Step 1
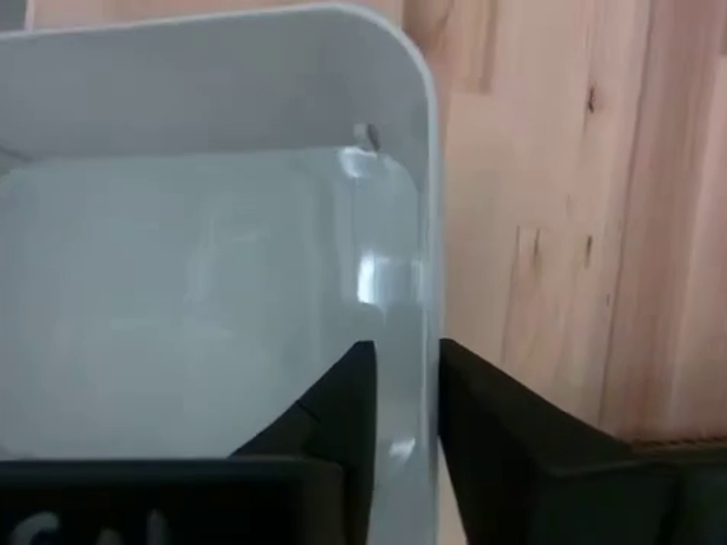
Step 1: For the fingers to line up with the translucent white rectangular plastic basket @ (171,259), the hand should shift 0.10 m left.
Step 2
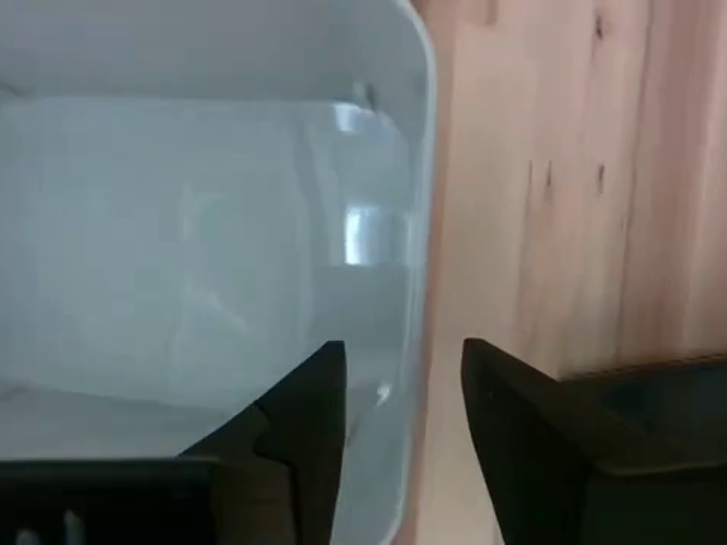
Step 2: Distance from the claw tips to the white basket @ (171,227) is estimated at 0.22 m.
